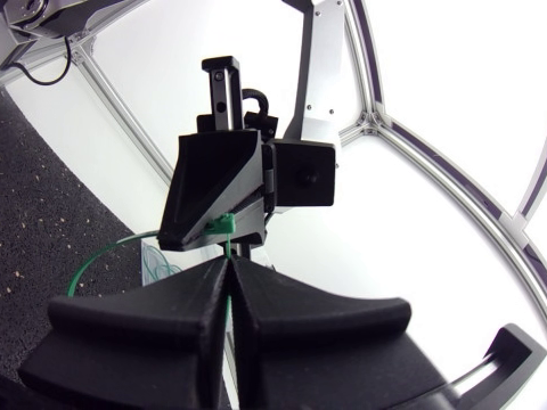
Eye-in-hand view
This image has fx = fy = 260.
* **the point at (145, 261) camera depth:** 15.8 inches
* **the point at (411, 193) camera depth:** 29.0 inches
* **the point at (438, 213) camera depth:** 25.9 inches
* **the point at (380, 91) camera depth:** 32.2 inches
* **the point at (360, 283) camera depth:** 24.6 inches
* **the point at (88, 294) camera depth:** 9.1 inches
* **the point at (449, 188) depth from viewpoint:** 26.0 inches
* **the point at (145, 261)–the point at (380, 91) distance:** 35.2 inches
